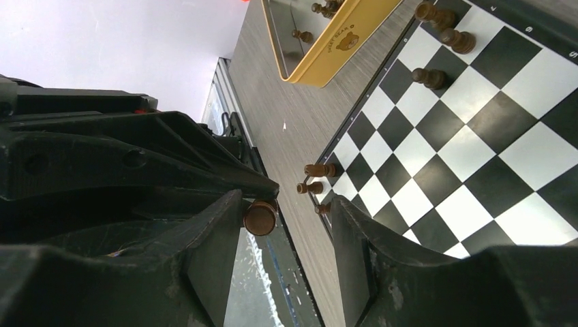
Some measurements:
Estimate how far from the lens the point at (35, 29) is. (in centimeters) about 61.5 cm
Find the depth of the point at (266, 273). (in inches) about 21.0 in
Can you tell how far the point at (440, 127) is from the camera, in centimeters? about 24.0 cm
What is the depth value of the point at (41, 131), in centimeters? about 10.4 cm
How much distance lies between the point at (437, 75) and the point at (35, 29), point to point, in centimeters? about 78.7 cm
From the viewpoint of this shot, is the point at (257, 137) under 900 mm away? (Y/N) Y
